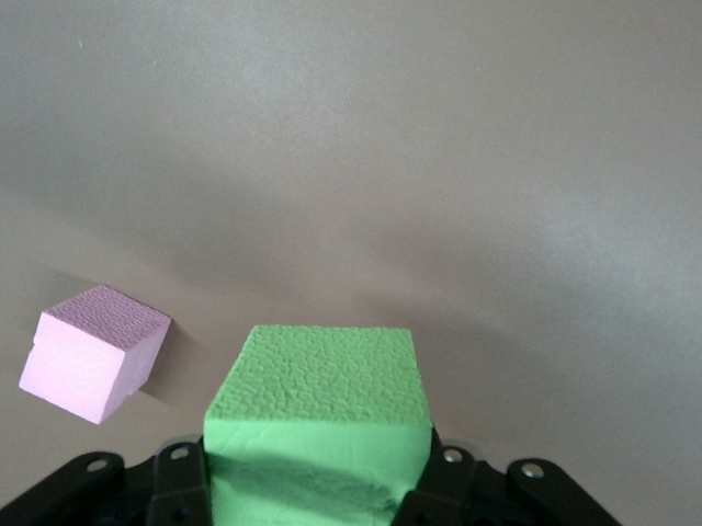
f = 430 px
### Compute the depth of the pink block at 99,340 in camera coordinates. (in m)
0.269

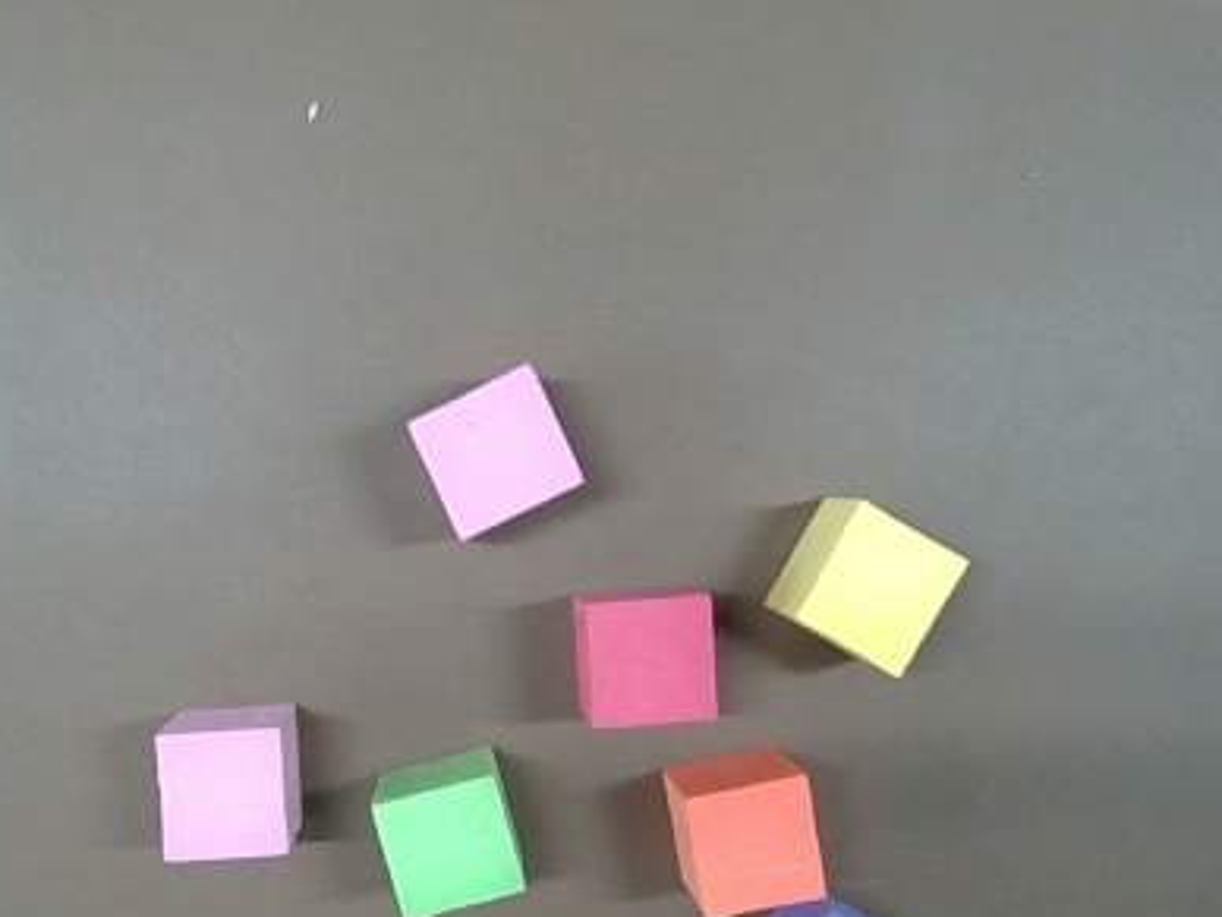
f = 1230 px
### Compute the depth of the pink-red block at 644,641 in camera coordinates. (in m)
0.573

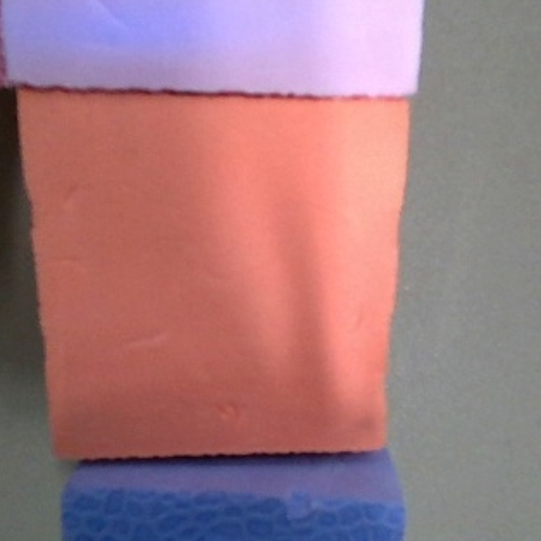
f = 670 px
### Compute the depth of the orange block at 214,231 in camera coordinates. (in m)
0.103

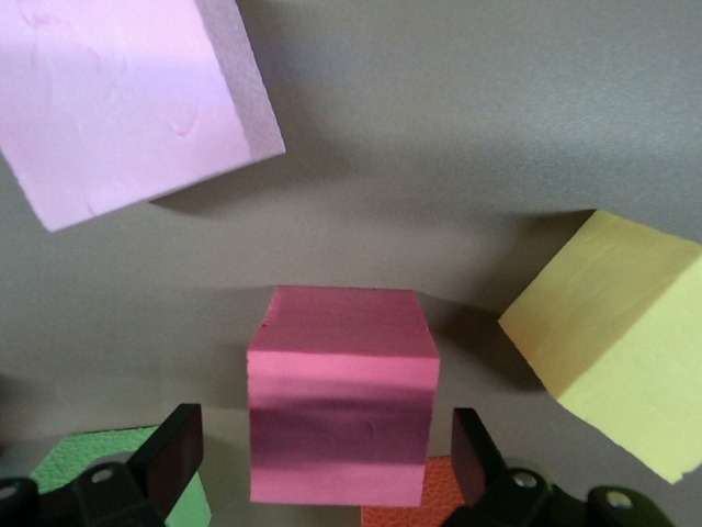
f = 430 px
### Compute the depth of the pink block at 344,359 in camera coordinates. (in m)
0.131

